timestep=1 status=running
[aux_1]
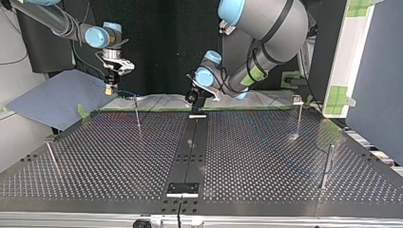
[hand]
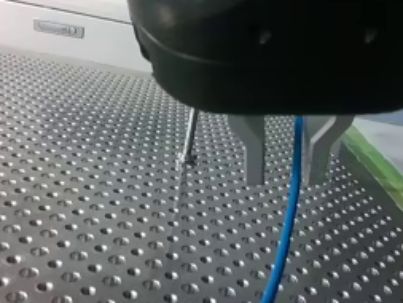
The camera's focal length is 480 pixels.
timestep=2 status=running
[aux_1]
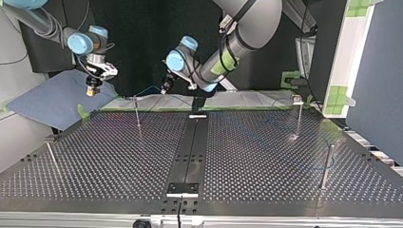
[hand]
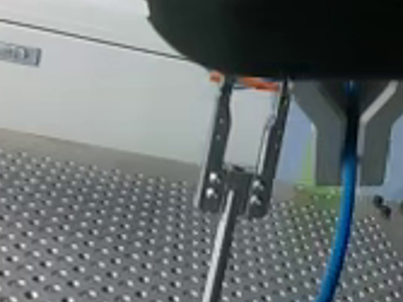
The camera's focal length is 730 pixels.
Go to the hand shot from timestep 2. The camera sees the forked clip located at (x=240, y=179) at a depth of 31.6 centimeters.
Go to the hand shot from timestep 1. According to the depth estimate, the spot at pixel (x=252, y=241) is 31.8 centimeters from the camera.
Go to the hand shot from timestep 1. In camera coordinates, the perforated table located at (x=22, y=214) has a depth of 30.5 centimeters.
